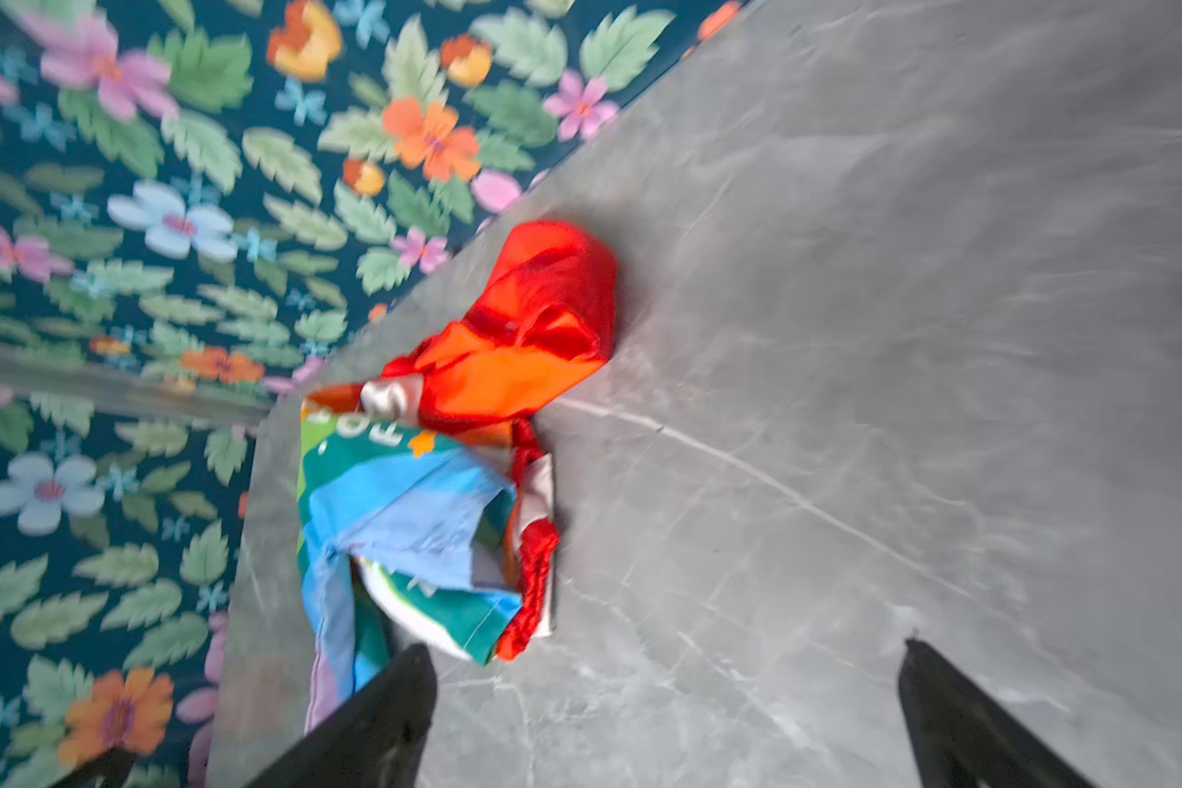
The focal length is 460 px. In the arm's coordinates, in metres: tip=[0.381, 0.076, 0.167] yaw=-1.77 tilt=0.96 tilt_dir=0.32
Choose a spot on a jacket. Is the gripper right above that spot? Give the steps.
Jacket: at (428, 502)
Spot straight below the gripper: (840, 620)
Error right in the picture ~ -0.249 m
Error up in the picture ~ 0.061 m
Picture right, in the arm's axes = (cos(yaw), sin(yaw)) = (cos(-1.77), sin(-1.77)) = (-0.198, -0.980)
Picture up, in the arm's axes = (-sin(yaw), cos(yaw)) = (0.980, -0.198)
Move = error right * picture right + error up * picture up = -0.249 * (-0.198, -0.980) + 0.061 * (0.980, -0.198) = (0.109, 0.232) m
Target = tip + move = (0.381, 0.076) + (0.109, 0.232) = (0.490, 0.308) m
Length of the move = sqrt(0.109**2 + 0.232**2) = 0.256 m
Lined up (within 0.02 m)? 0.256 >= 0.02, so no
